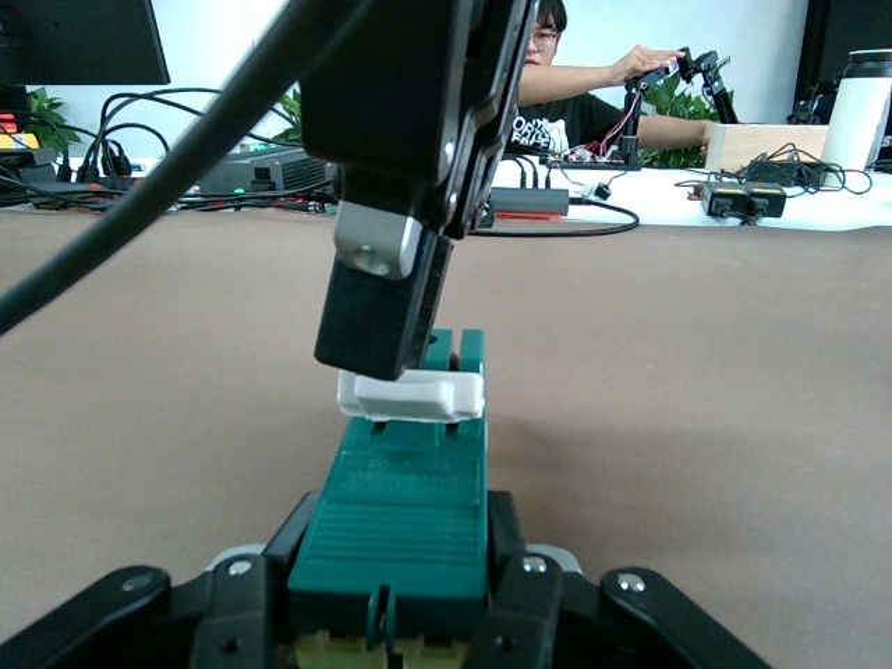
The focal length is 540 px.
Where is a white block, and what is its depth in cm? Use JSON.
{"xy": [413, 396], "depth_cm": 14.2}
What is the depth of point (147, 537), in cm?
16.7
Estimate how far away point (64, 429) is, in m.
0.221
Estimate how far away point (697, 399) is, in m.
0.247
